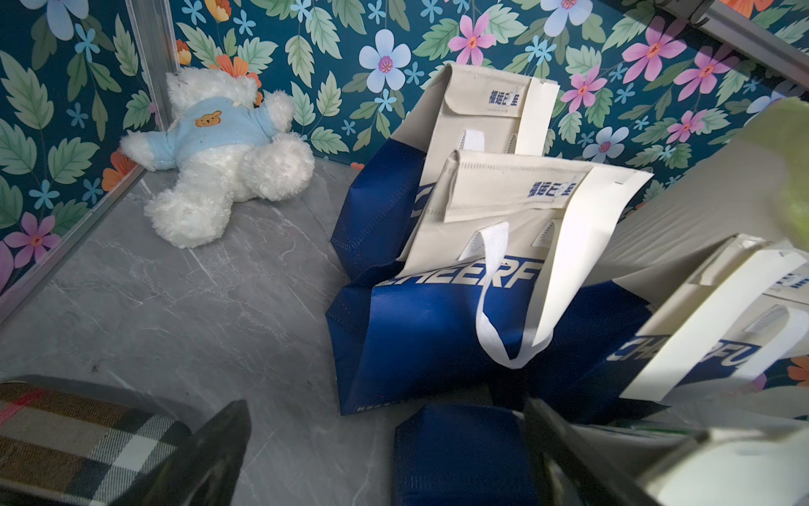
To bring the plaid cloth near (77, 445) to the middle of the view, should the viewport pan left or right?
left

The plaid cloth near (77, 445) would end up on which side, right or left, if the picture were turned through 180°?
right

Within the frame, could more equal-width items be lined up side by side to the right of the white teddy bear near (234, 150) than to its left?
yes

